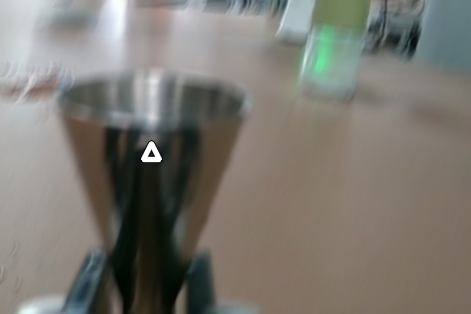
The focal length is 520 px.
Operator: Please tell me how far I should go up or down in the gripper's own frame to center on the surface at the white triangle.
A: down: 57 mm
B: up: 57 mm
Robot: B
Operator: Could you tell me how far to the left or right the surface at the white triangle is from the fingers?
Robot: right: 5 mm
